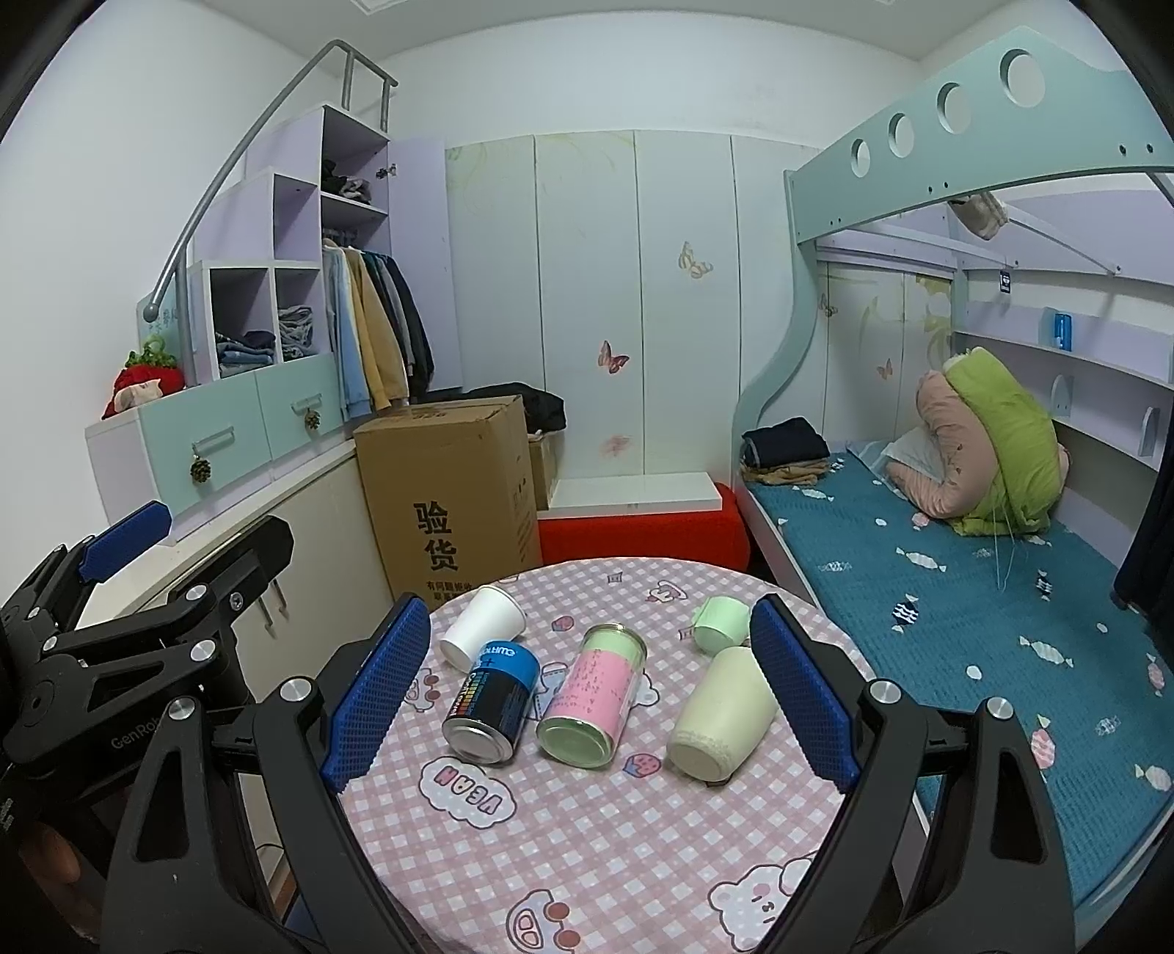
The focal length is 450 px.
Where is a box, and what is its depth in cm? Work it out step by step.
Position in the image: (544, 445)
Edges: (544, 433), (548, 506)
Apparent size = sqrt((548 - 544)^2 + (506 - 433)^2) = 73 px
Real size: about 27.4 cm
Distance = focal length * real size / apparent size = 450 * 27.4 / 73 = 168.9 cm
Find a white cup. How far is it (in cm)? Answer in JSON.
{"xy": [491, 617], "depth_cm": 47.5}
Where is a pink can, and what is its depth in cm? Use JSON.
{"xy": [580, 730], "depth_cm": 32.0}
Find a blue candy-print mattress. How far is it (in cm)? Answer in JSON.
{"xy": [915, 591], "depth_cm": 89.2}
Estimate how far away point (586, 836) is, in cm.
27.0
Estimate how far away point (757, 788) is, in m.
0.29
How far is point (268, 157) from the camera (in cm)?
97.0
